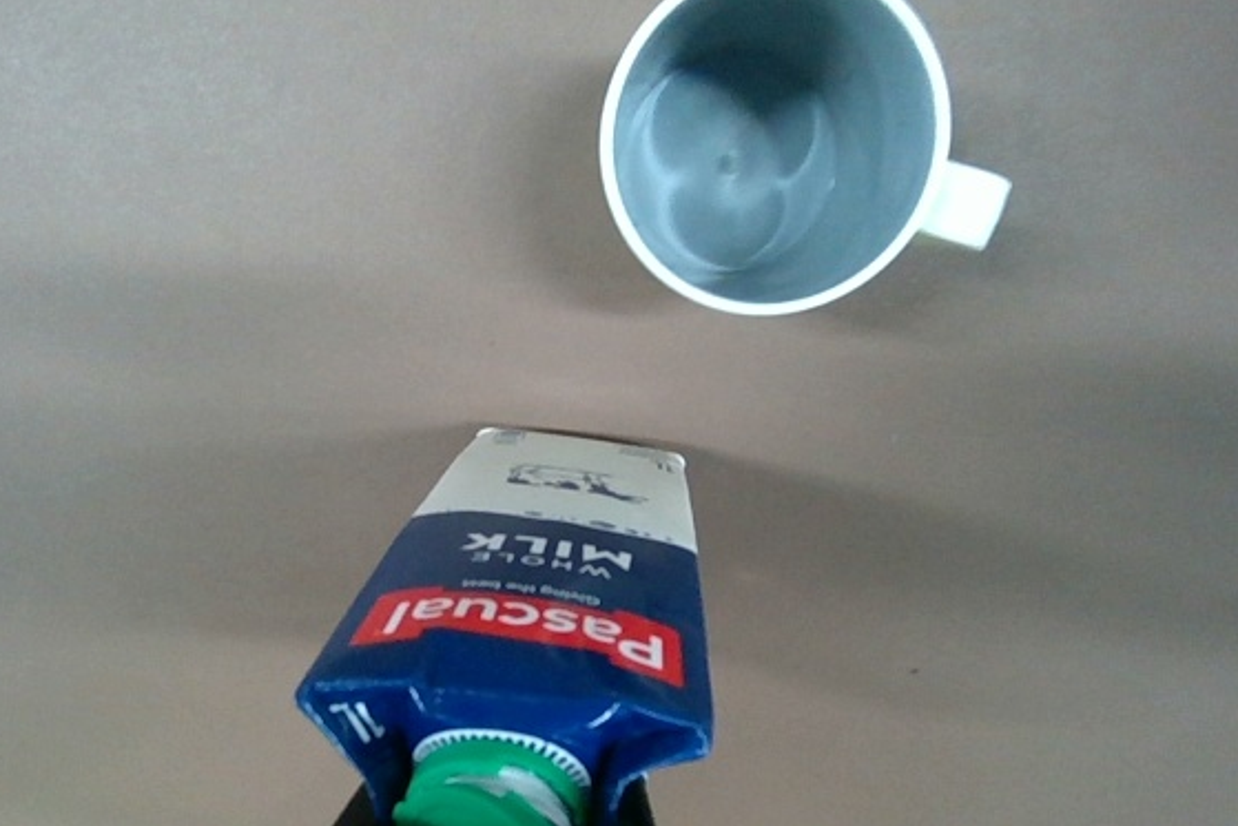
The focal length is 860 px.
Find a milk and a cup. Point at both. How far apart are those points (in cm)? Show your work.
Milk: pixel (519, 621), depth: about 14.5 cm
Cup: pixel (776, 145), depth: about 28.6 cm
Difference across the image: about 16.3 cm
Depth difference = 28.6 - 14.5 = 14.1 cm
Distance = sqrt(difference across the image^2 + depth difference^2) = sqrt(16.3^2 + 14.1^2) = 21.6 cm
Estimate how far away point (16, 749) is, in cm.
40.0
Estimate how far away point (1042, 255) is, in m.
0.292
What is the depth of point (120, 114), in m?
0.303
